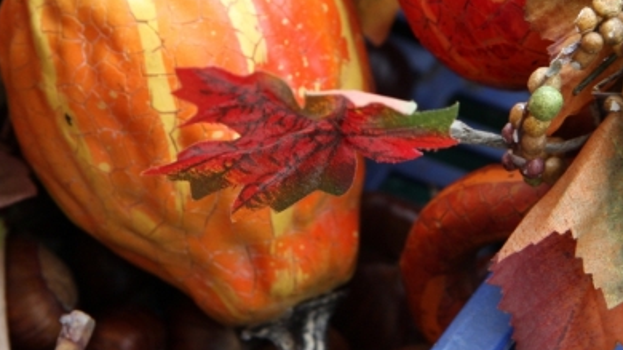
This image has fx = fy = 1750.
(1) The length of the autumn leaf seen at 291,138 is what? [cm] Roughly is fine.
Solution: Roughly 6 cm at its longest.
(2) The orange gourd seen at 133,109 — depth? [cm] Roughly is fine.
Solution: I'd say 40 cm.
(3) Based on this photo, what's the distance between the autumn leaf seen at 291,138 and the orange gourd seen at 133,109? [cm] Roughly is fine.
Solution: Roughly 7 cm in a straight line.
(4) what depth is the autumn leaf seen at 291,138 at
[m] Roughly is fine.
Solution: It's 0.35 m away.
